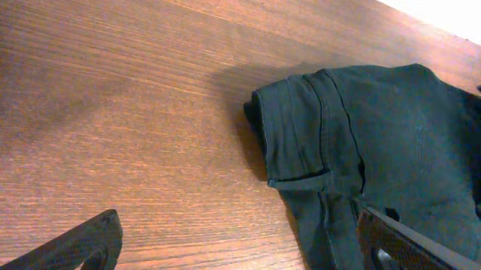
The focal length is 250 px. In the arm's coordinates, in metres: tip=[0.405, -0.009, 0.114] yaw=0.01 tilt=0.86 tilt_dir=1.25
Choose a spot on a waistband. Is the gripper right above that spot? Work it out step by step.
Waistband: at (316, 128)
Spot straight below the gripper: (186, 221)
Gap right in the picture ~ 0.129 m
Gap up in the picture ~ 0.097 m
Picture right, in the arm's axes = (cos(yaw), sin(yaw)) = (cos(0.01), sin(0.01)) = (1.000, 0.010)
Picture up, in the arm's axes = (-sin(yaw), cos(yaw)) = (-0.010, 1.000)
Move = gap right * picture right + gap up * picture up = 0.129 * (1.000, 0.010) + 0.097 * (-0.010, 1.000) = (0.128, 0.098) m
Goal = tip + move = (0.405, -0.009) + (0.128, 0.098) = (0.533, 0.089) m
Length of the move = sqrt(0.128**2 + 0.098**2) = 0.161 m
Lined up (within 0.02 m)? 0.161 >= 0.02, so no
